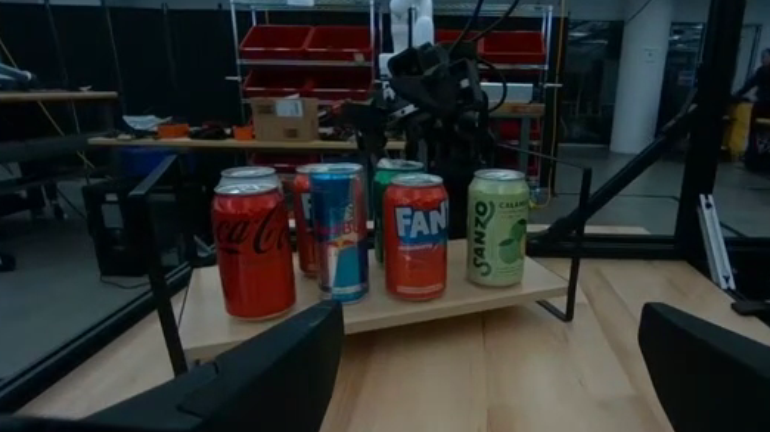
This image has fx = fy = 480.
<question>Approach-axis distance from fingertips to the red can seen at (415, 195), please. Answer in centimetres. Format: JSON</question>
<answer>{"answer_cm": 35.3}</answer>
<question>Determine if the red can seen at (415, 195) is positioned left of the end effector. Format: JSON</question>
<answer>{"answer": true}</answer>
